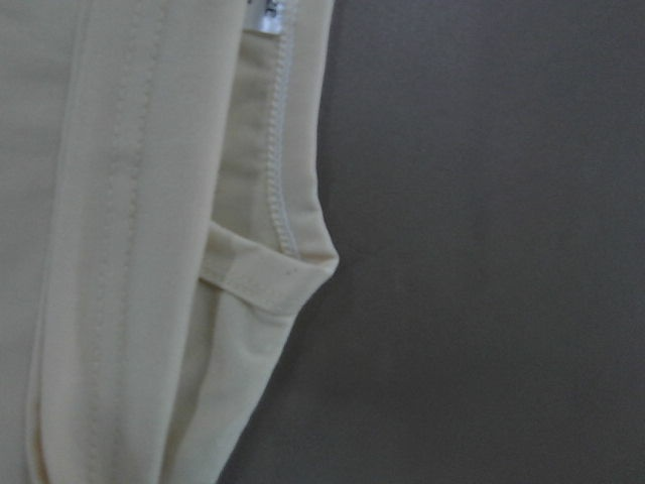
What's the camera's distance to pixel 604,444 (cm)? Answer in JSON. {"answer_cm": 18.4}
Estimate the true distance between pixel 96,278 and pixel 276,148. (Unit: cm) Answer in JSON. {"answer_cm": 6.7}
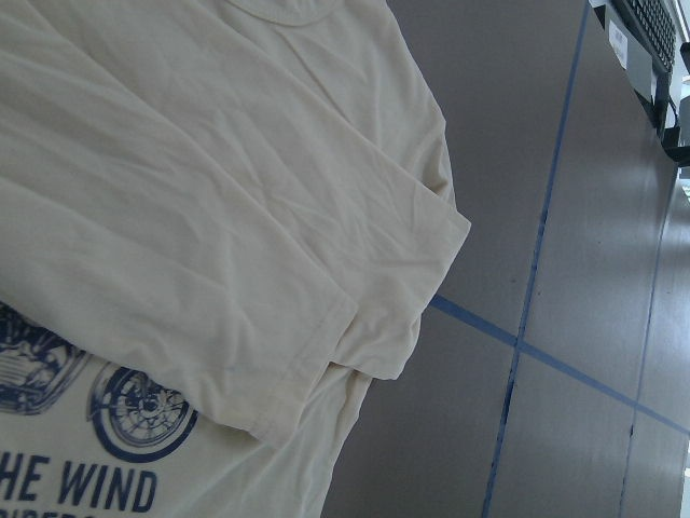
What's the camera's distance to pixel 612,352 (cm)? Answer in JSON. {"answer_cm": 66.5}
Estimate the true distance between pixel 253,214 and pixel 189,377. (Unit: cm) Answer in JSON. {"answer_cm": 8.6}
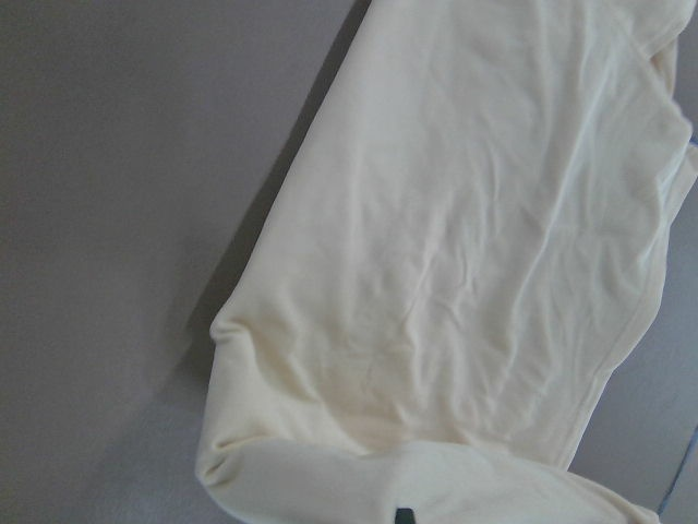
What's the camera's distance to pixel 528,370 (cm)? Answer in JSON. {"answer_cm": 33.0}
Estimate the true distance between pixel 528,370 and pixel 120,343. (Unit: cm) Answer in JSON. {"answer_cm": 24.5}
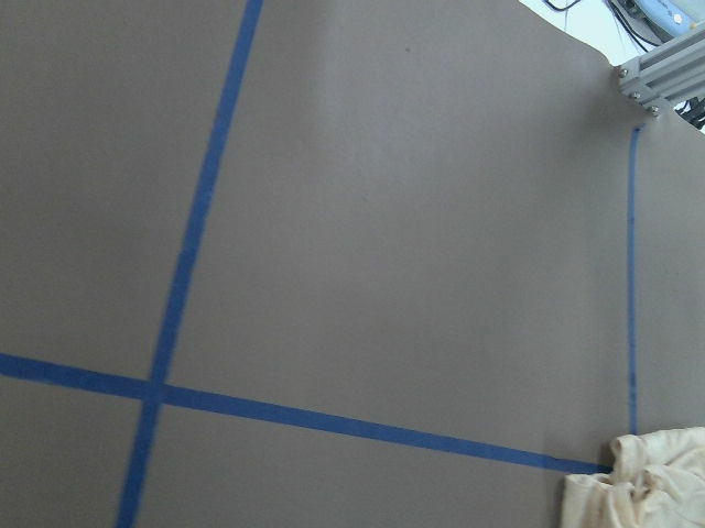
What's the camera's distance to pixel 93,120 (cm)? Answer in JSON. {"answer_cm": 27.8}
Estimate the true distance between pixel 259,321 and pixel 93,120. (Unit: cm) Answer in JSON. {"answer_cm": 14.4}
